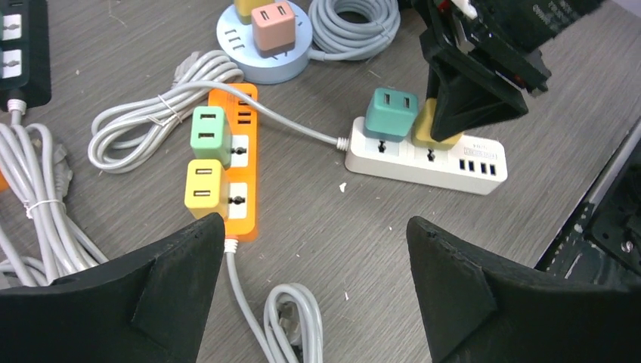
> Relative to the teal plug located at (392, 110), is the yellow plug located at (208, 181) on the left or the right in the image?
a: left
b: right
a
> Robot gripper question: is the white socket strip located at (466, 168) more than 290 millimeters from the fingertips in a straight line?
a: No
b: Yes
a
> The teal plug located at (392, 110) doesn't move. Which direction in the frame, up or down, does the yellow plug located at (208, 181) have to travel to reach it?
a: down
b: up
b
> If the gripper travels 100 millimeters the way it's pointing, do its fingertips stop short of the point level with the yellow plug located at (208, 181)?
a: No
b: Yes
a
> Is a 110 millimeters forward movement of the gripper going to undershoot the teal plug located at (392, 110) with the fingertips?
a: No
b: Yes
b
